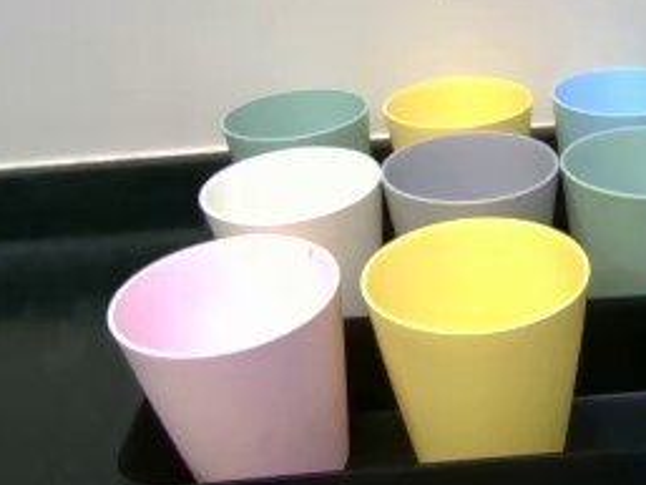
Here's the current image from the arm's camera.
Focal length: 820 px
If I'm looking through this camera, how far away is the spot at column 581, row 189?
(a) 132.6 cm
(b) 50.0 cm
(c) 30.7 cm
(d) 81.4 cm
c
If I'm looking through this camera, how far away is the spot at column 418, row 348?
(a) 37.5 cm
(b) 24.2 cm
b
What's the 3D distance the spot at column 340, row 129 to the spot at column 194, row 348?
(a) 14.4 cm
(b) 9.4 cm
a
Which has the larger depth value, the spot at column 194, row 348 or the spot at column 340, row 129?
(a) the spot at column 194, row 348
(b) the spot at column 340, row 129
b
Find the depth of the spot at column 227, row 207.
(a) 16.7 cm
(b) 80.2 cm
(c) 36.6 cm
c
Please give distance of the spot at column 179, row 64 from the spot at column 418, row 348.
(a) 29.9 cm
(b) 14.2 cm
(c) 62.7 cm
a
